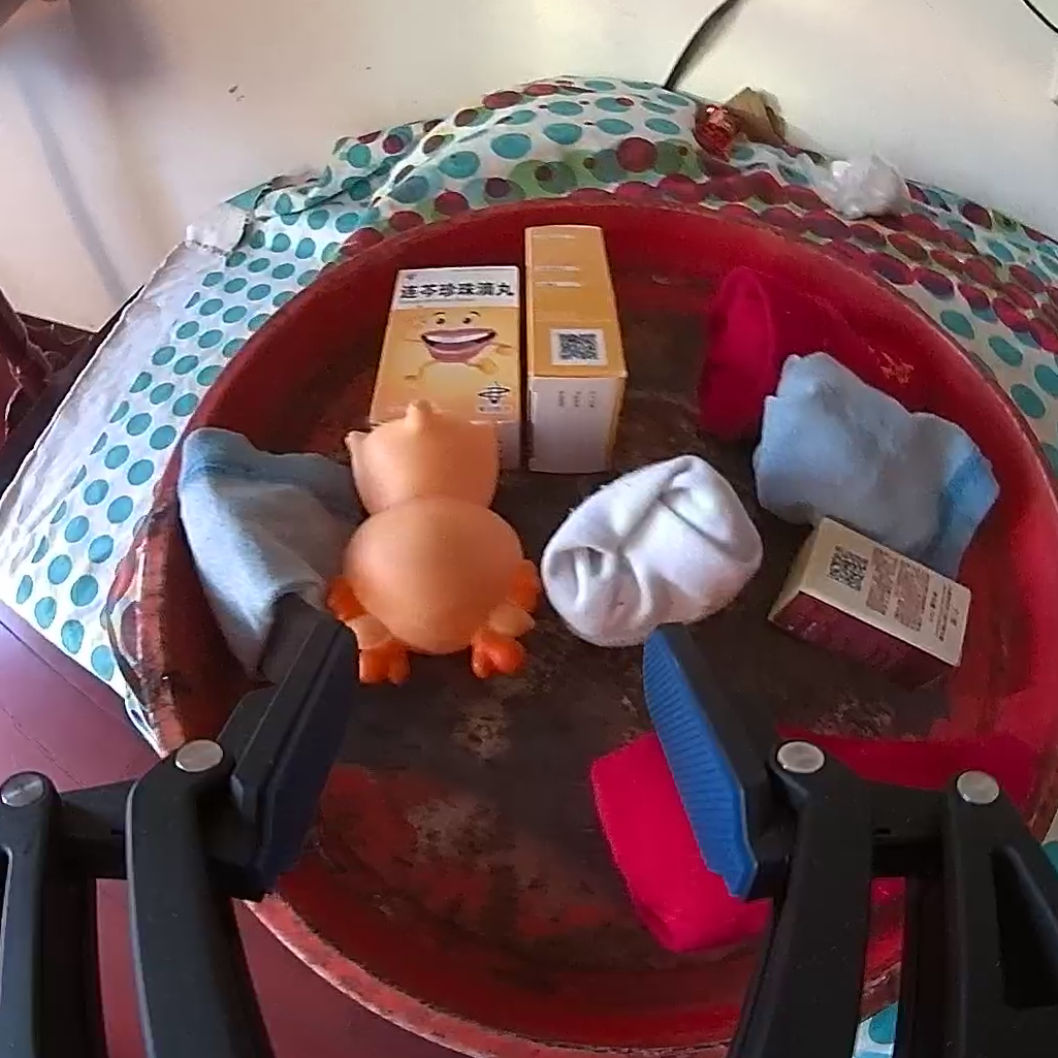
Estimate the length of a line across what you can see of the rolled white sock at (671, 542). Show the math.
True span ≈ 5.8 cm
Endpoints: (553, 607), (742, 504)
Apparent span = sqrt((742 - 553)^2 + (607 - 504)^2) = 215 px
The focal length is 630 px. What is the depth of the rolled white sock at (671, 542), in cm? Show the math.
Depth = focal length * true span / apparent span = 630 * 5.8 / 215 = 17.0 cm
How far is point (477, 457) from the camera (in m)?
0.192
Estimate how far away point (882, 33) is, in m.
0.310
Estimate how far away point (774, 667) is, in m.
0.184
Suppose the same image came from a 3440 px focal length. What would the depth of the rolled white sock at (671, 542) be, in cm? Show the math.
Depth = focal length * true span / apparent span = 3440 * 5.8 / 215 = 92.8 cm
